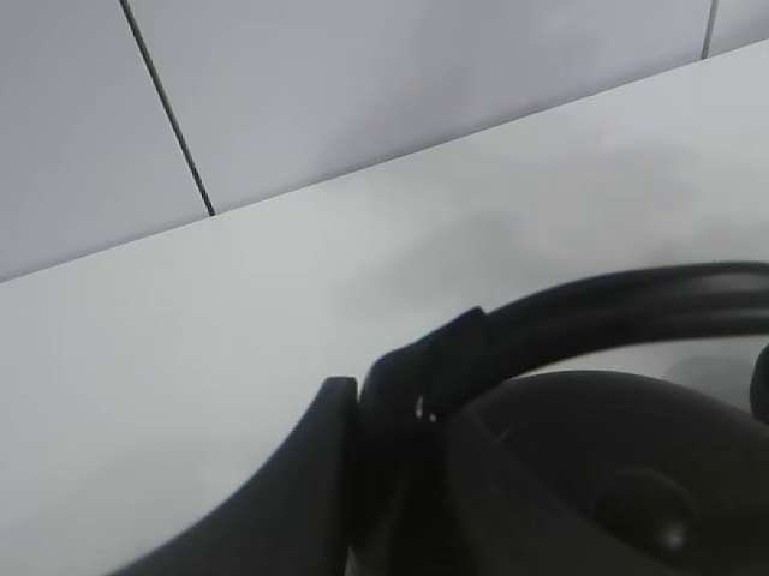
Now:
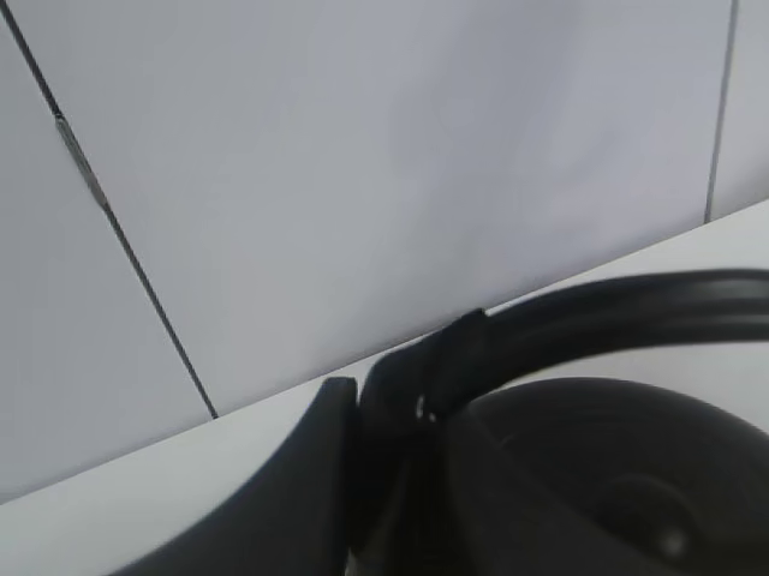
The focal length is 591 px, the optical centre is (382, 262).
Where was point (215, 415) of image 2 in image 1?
[212, 212]
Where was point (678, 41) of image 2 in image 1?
out of view
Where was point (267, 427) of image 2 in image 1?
[264, 224]
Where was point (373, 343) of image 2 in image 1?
[372, 156]
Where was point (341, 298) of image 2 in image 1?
[339, 99]
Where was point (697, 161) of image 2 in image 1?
out of view
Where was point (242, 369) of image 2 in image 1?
[240, 166]
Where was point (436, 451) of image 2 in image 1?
on the gripper
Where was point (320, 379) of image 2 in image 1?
[316, 188]
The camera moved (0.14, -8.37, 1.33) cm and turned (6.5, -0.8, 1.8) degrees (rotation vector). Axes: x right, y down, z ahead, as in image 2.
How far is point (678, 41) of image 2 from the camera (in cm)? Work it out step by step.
In image 1: out of view, so can't triangulate
Estimated depth ≈ 38.3 cm
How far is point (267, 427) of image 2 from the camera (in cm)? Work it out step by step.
In image 1: (264, 224)
Lens distortion: small
Without the rotation = (264, 224) rotated by (-6.5, 0.8, -1.8) degrees = (273, 295)
Parallax in y = 295 - 427 = -132 px
Pixels from centre = 295 - 262 = 33 px
Depth = (focal length × move down - pixels from centre × move ahead) / parallax = (591 × (-8.37) - 33 × 1.33) / (-132) = (-4946.67 - 43.89) / (-132) = -4990.56 / (-132) = 37.8 cm
